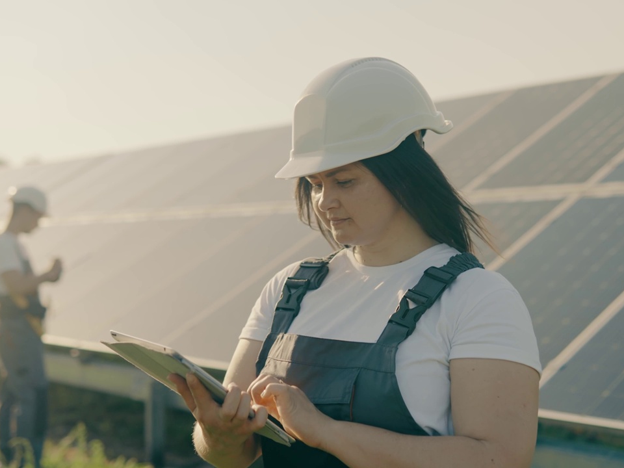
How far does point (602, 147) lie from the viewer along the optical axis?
19.4 feet

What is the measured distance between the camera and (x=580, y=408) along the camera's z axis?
3477 mm

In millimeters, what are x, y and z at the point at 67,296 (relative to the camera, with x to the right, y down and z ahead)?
(-2406, 619, 8033)

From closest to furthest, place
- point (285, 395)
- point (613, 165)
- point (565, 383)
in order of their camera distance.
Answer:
point (285, 395)
point (565, 383)
point (613, 165)

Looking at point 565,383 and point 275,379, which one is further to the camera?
point 565,383

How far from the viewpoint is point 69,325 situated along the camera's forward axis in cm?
722

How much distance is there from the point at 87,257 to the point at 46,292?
1.98 feet

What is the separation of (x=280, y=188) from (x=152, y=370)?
610cm

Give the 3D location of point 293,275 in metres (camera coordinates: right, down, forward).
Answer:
(-0.05, 0.12, 2.36)

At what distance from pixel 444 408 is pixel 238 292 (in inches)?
170

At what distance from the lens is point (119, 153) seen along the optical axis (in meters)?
13.7

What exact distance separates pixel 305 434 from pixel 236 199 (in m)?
6.64

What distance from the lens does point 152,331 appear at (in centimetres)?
634

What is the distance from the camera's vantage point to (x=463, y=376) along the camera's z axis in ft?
6.00

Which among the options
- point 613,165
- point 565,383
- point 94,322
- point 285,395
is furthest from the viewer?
point 94,322

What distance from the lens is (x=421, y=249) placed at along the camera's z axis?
218 cm

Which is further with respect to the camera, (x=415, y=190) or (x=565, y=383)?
(x=565, y=383)

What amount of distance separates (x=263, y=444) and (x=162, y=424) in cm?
402

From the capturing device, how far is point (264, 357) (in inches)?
89.7

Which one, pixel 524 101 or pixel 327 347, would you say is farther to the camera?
pixel 524 101

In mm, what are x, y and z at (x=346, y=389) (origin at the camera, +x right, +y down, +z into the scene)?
(85, 380, 1973)

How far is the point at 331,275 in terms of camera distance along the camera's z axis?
2328 millimetres

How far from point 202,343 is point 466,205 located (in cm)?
365
